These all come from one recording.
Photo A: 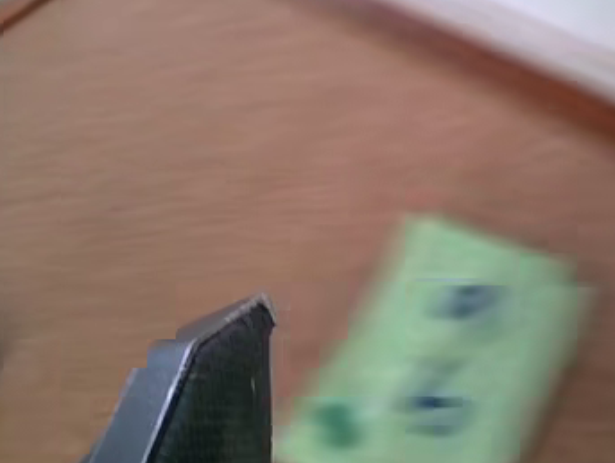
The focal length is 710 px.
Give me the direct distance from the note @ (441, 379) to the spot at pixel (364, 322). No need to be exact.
3 centimetres.
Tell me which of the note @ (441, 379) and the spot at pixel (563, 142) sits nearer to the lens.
The note @ (441, 379).
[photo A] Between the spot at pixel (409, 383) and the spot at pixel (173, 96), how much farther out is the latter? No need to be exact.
8 centimetres.
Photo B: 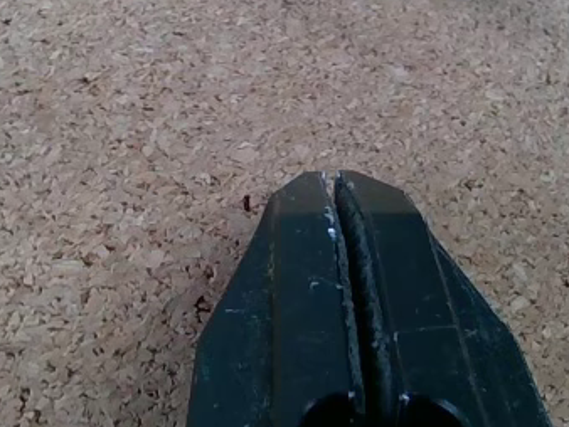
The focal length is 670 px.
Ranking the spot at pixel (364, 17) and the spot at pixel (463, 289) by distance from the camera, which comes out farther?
The spot at pixel (364, 17).
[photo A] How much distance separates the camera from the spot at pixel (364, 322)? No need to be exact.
19 centimetres.
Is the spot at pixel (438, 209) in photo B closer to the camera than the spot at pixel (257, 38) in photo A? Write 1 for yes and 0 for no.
1
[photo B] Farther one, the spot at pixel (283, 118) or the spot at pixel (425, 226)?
The spot at pixel (283, 118).
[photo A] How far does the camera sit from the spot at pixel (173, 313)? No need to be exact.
20 centimetres.
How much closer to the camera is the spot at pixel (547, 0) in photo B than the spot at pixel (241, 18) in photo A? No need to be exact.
12 centimetres.
